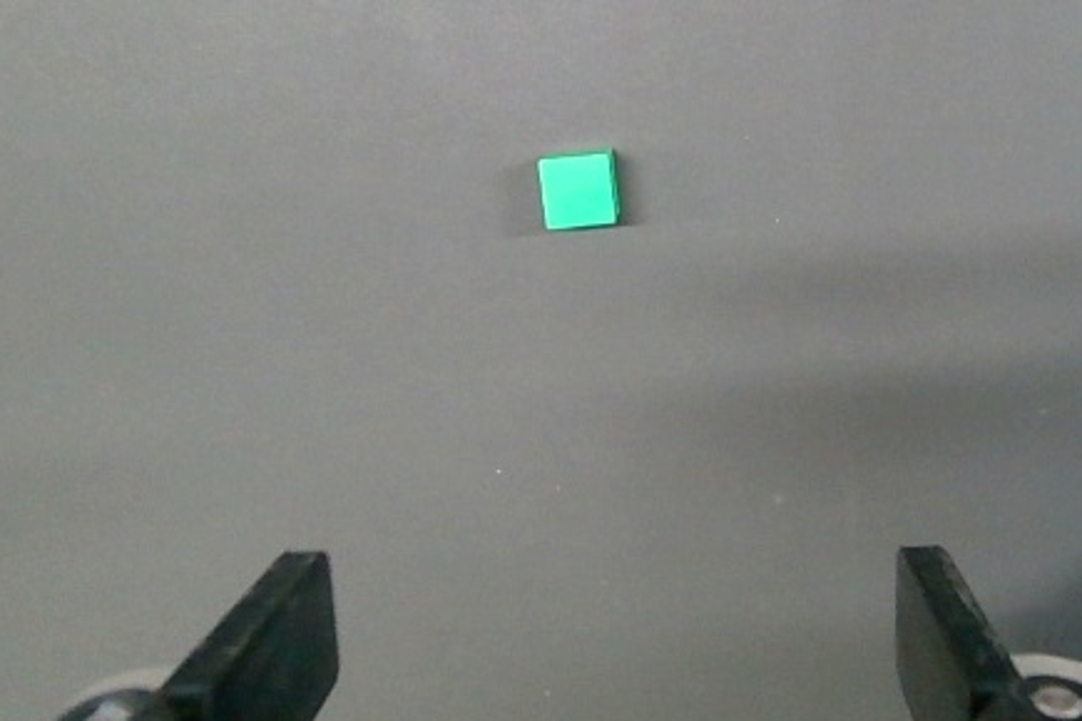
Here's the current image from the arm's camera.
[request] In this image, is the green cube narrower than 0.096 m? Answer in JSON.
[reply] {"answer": true}
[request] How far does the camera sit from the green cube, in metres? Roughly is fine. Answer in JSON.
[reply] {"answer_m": 0.50}
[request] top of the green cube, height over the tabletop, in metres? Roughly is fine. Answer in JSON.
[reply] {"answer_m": 0.02}
